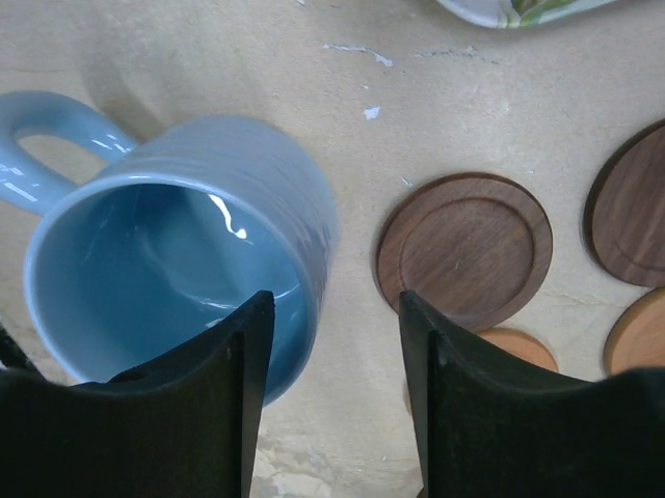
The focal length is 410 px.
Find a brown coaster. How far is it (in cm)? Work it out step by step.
Pixel: (468, 243)
Opposite edges: (384, 226), (547, 270)
Span in the image = √((547 - 384)² + (270 - 226)²) = 169 px
Physical span ≈ 8.8 cm
Depth = focal length · physical span / span in the image = 410 · 8.8 / 169 = 21.3 cm
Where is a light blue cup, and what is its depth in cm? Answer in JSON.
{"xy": [202, 217], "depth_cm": 19.6}
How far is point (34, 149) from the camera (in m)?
0.188
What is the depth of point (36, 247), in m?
0.115
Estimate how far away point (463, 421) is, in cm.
7.1
